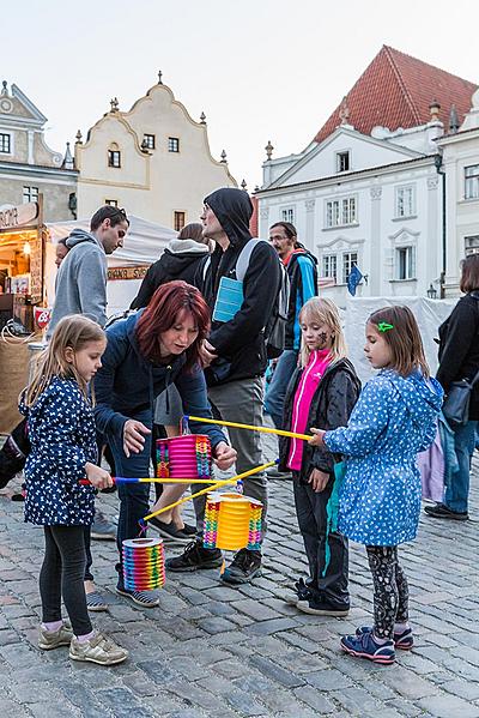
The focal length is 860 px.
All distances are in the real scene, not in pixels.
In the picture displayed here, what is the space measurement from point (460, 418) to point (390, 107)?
3848 centimetres

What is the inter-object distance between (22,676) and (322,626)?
1.34 m

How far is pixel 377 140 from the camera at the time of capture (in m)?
39.4

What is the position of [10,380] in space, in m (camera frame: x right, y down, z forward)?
(-2.43, 0.23, 9.10)

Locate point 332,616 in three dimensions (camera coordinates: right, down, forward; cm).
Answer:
(43, 119, 399)

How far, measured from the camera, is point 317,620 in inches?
155

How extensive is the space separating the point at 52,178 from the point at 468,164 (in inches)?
682

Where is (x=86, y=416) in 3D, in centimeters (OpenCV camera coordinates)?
(-60, 23, 337)

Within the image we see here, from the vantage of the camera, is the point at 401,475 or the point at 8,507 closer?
the point at 401,475

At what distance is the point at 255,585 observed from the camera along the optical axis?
4.46 meters

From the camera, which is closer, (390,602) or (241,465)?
(390,602)

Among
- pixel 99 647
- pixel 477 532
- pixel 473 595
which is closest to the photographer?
pixel 99 647

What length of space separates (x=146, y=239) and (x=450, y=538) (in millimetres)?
7179

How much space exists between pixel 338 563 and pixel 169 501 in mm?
1220

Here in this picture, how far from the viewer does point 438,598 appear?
4.38 m

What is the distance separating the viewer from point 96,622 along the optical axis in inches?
150

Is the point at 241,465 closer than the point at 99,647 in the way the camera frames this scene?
No

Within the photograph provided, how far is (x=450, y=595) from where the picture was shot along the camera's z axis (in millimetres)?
4446

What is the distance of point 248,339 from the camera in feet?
14.7

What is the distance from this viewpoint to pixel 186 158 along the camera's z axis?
3924 cm

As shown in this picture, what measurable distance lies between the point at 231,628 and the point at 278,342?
1.81m

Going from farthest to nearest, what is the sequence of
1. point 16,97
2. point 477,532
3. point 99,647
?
point 16,97 > point 477,532 > point 99,647

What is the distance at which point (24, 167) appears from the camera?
112ft
